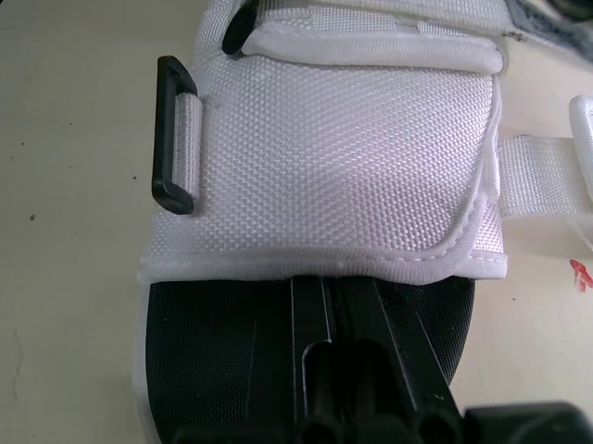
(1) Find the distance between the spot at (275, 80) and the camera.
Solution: around 8 cm
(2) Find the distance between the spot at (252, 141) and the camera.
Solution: around 8 cm
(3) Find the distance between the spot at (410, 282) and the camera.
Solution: around 7 cm
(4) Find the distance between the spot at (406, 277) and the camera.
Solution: around 7 cm
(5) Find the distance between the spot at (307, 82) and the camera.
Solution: around 8 cm
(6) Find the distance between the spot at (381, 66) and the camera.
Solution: around 9 cm
